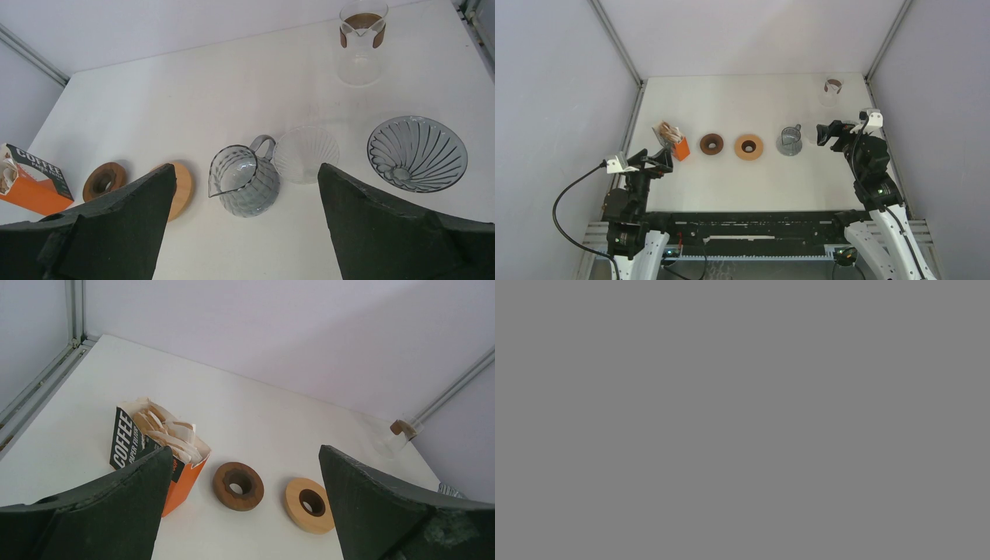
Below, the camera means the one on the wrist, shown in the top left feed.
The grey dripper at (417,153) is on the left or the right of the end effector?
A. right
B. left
A
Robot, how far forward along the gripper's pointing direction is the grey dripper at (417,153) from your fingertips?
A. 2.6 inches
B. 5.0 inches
B
